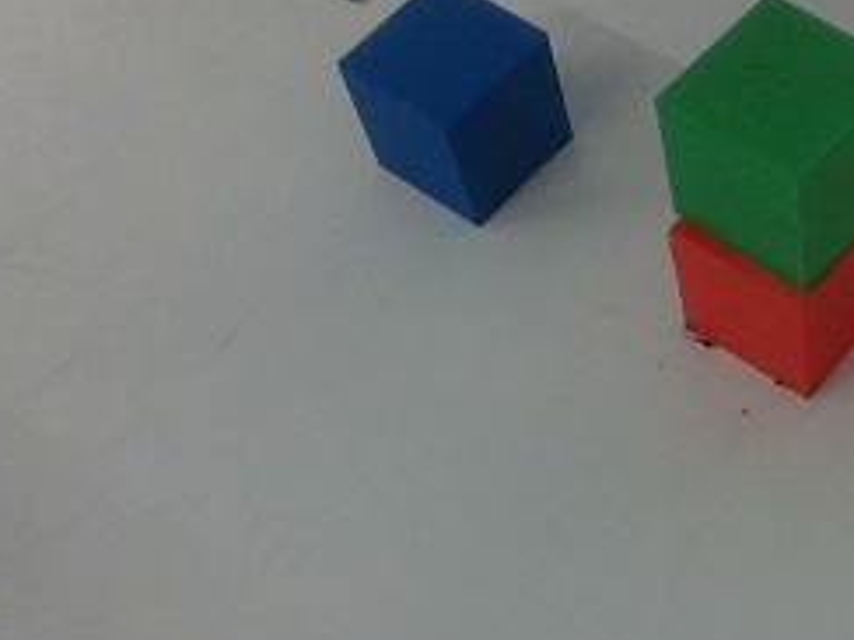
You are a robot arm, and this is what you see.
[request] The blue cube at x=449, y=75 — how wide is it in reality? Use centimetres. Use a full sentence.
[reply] The real-world width of the blue cube at x=449, y=75 is close to 7.0 centimeters.
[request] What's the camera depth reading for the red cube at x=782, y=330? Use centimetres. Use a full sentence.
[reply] In camera coordinates, the red cube at x=782, y=330 has a depth of 46.4 centimeters.
